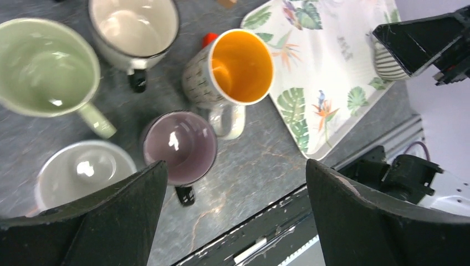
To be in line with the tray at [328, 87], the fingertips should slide 19.2 centimetres to the right.
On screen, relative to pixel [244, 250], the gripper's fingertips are higher.
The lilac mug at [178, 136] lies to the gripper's left.
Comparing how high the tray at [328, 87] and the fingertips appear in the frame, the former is higher.
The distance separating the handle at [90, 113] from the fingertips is 17.9 centimetres.
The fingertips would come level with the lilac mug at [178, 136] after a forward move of 14.4 centimetres.
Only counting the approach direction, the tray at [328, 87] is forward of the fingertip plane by 31.0 centimetres.
